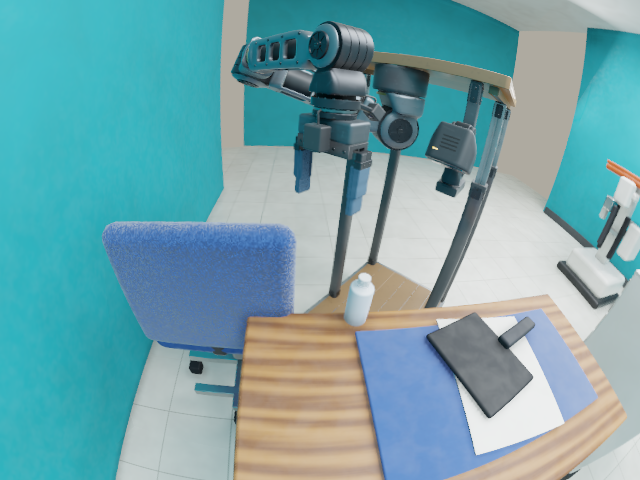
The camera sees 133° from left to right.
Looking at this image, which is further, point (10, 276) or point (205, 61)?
point (205, 61)

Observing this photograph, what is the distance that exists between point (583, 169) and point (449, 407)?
439.0 cm

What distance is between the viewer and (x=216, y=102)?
228.7cm

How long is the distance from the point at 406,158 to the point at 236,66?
4.69 m

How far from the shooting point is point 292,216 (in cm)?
252.1

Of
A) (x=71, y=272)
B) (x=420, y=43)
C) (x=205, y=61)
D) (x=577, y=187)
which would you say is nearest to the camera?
(x=71, y=272)

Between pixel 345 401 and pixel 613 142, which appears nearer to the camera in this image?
pixel 345 401

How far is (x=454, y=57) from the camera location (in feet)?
12.50

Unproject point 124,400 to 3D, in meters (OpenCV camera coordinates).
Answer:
(-0.875, 0.718, 0.864)

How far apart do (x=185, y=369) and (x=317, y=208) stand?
1925 mm

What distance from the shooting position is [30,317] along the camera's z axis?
0.44 metres

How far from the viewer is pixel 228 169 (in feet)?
11.42

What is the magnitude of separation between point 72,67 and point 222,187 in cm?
238.7

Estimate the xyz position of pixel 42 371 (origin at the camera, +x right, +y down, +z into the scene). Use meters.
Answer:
(-0.819, 0.388, 0.444)

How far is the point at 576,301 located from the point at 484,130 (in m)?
4.16

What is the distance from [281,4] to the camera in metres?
3.22

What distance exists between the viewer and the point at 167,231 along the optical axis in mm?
475

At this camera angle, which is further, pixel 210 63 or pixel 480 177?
pixel 210 63

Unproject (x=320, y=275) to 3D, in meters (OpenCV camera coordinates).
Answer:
(0.003, 0.242, 1.866)

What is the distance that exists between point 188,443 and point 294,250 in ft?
3.38

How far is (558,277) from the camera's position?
6.624ft

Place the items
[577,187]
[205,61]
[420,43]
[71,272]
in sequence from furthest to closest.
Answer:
[420,43]
[577,187]
[205,61]
[71,272]

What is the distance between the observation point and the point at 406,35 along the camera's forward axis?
3.61m
